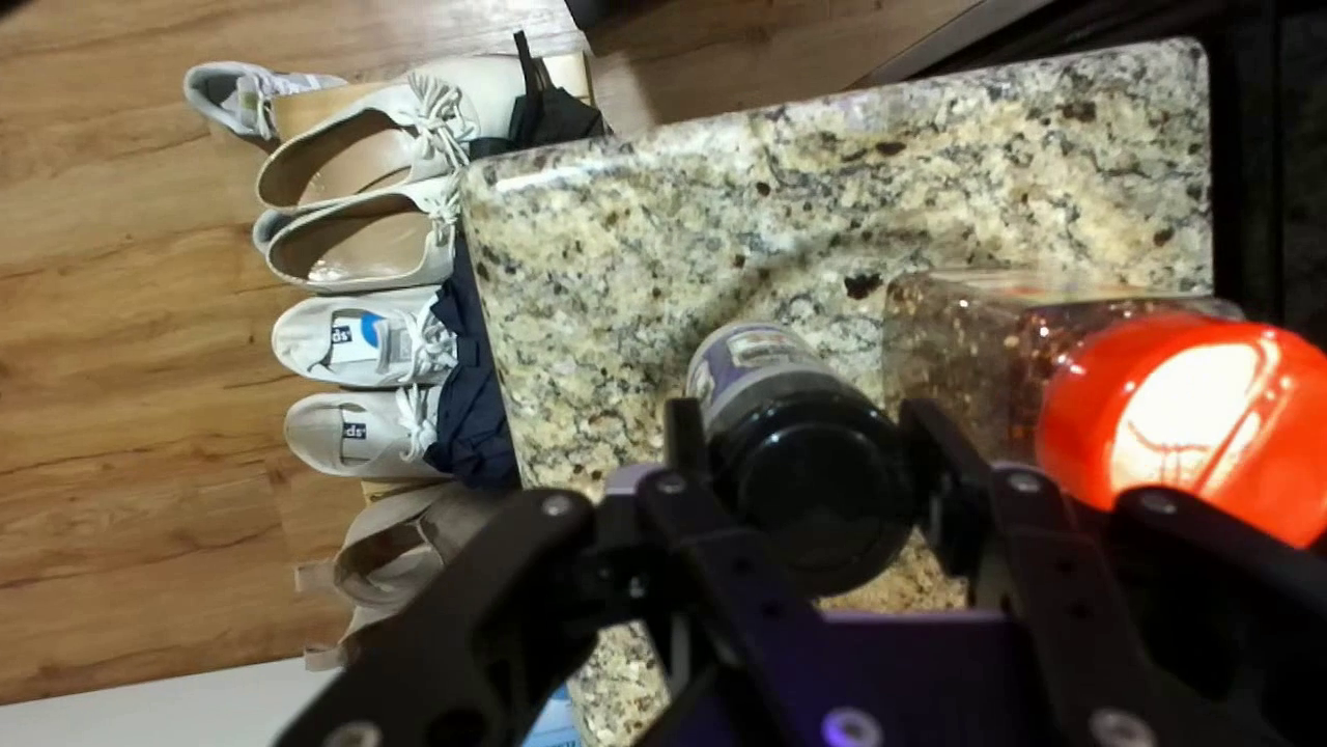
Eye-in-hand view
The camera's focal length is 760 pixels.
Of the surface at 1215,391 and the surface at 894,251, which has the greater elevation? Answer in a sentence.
It's the surface at 1215,391.
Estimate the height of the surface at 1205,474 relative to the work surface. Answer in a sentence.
Its height is 0.145 metres.
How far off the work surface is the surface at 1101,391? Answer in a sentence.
Its height is 0.140 metres.
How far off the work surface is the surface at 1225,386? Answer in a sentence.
Its height is 0.146 metres.
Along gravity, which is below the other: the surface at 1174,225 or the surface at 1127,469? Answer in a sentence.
The surface at 1174,225 is lower.
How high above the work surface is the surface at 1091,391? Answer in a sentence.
Its height is 0.137 metres.
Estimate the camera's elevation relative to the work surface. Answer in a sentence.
It's 0.292 metres up.
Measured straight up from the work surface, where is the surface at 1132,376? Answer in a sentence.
Its height is 0.144 metres.
